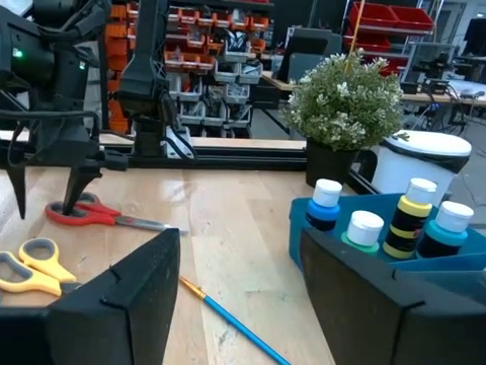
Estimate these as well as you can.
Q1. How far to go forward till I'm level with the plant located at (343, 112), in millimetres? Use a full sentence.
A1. In the gripper's forward direction, the gap from the tips to the plant located at (343, 112) measures 393 millimetres.

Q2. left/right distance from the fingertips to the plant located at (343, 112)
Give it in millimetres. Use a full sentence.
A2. Laterally, the plant located at (343, 112) lies away from the gripper tips by 189 millimetres right.

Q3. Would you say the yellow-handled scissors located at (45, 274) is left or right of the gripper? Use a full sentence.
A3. For alignment with the yellow-handled scissors located at (45, 274), the direction of travel is left.

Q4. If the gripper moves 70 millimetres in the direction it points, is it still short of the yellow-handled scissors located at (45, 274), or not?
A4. yes

